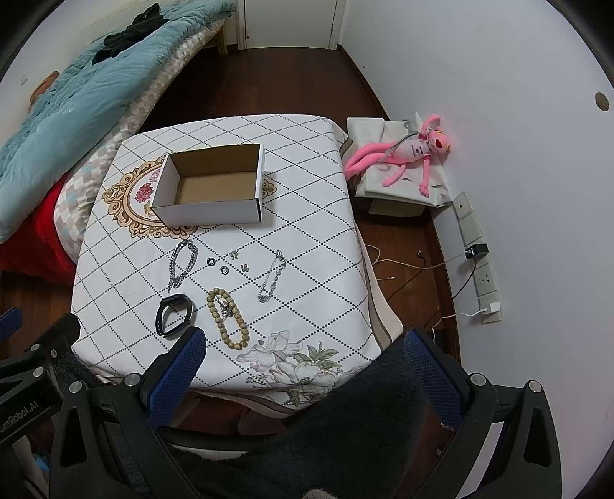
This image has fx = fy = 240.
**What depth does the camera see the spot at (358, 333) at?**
The camera is 33.7 cm from the spot at (358, 333).

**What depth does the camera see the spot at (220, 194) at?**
The camera is 40.1 cm from the spot at (220, 194).

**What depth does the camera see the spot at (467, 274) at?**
The camera is 67.0 cm from the spot at (467, 274).

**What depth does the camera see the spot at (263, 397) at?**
The camera is 33.8 cm from the spot at (263, 397).

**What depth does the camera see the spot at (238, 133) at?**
The camera is 46.3 cm from the spot at (238, 133).

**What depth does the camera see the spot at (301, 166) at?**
The camera is 44.0 cm from the spot at (301, 166).

